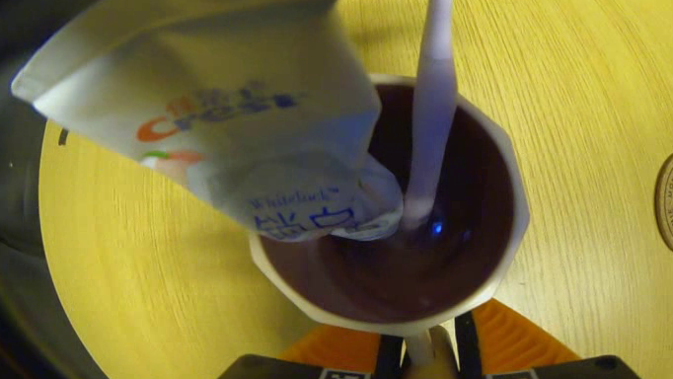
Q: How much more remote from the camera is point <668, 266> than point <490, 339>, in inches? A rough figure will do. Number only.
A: 1
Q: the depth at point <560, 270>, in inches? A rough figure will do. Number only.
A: 5
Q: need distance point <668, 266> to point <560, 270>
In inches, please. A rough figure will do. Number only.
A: 3
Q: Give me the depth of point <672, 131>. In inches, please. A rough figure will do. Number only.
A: 5
